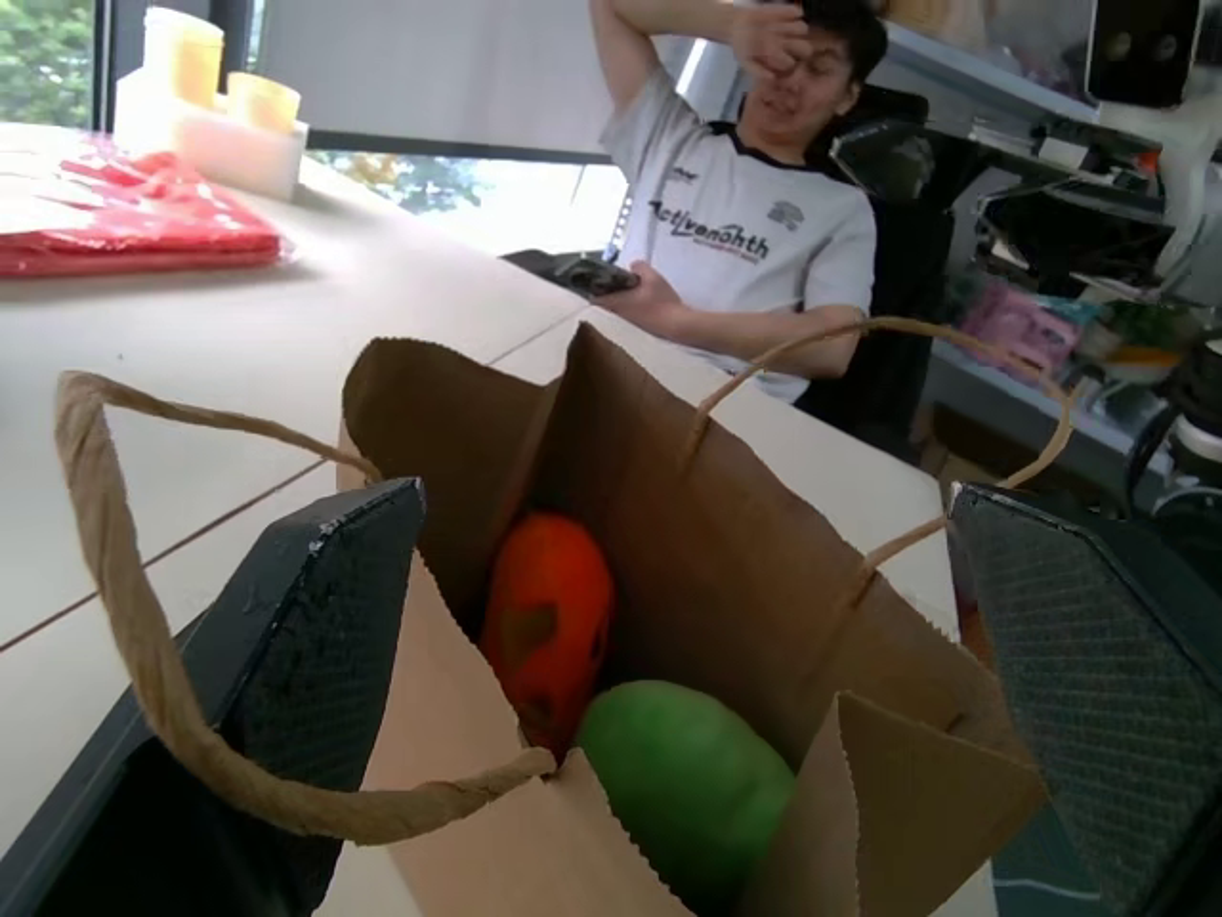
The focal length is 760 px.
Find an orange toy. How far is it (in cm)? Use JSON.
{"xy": [547, 619], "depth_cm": 24.6}
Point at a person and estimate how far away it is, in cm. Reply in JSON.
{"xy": [745, 209], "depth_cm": 103.5}
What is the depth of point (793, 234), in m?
1.03
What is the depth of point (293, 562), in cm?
6.8
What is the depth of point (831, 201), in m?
1.01
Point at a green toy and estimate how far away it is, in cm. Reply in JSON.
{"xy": [682, 784], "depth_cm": 20.7}
